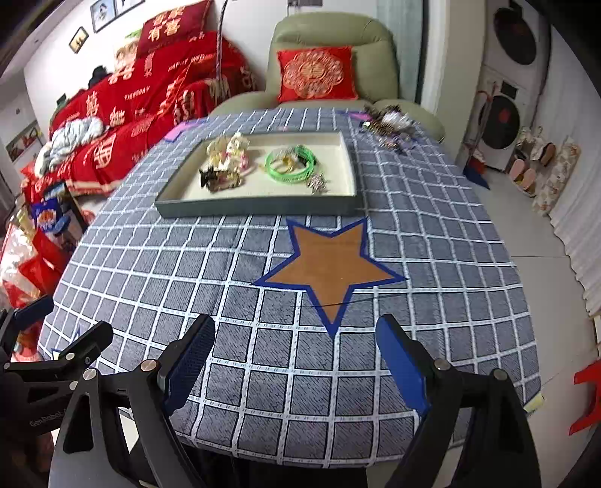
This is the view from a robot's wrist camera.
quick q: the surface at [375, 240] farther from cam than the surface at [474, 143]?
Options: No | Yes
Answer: No
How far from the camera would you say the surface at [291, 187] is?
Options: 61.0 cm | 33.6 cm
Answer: 33.6 cm
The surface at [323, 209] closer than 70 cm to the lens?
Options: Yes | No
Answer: Yes
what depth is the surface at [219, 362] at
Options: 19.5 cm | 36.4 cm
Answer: 19.5 cm
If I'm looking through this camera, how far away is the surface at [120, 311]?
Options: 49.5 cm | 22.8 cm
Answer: 22.8 cm
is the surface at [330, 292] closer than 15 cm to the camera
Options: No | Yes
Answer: No
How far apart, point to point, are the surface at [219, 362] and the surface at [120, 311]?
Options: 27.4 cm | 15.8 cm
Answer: 15.8 cm
